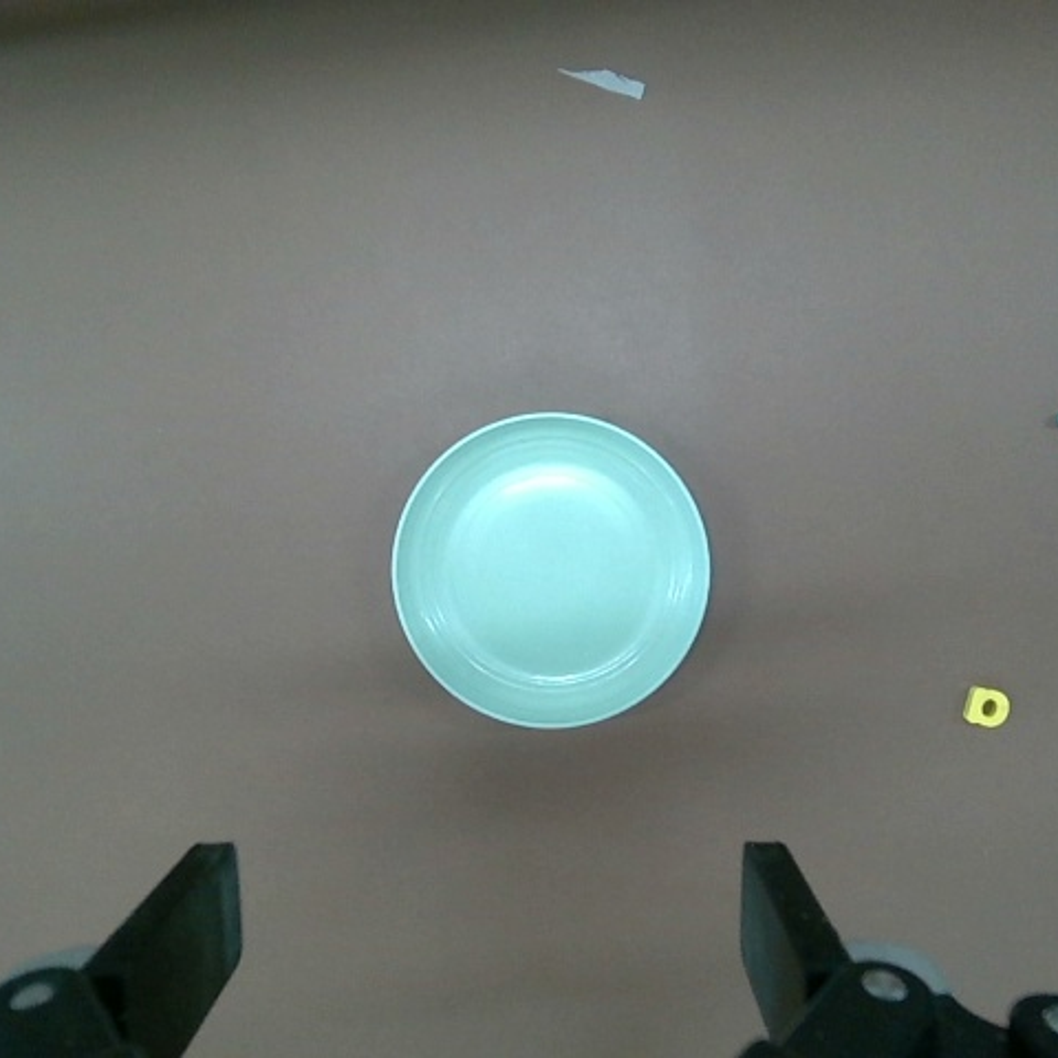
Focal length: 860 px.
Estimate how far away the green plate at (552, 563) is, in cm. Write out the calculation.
Physical span ≈ 19.6 cm
Edges: (393, 569), (708, 569)
Apparent span = 708 - 393 = 315 px
Distance = focal length · physical span / apparent span = 860 · 19.6 / 315 = 53.5 cm
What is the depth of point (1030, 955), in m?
0.566
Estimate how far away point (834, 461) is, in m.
0.544
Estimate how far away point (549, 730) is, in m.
0.563
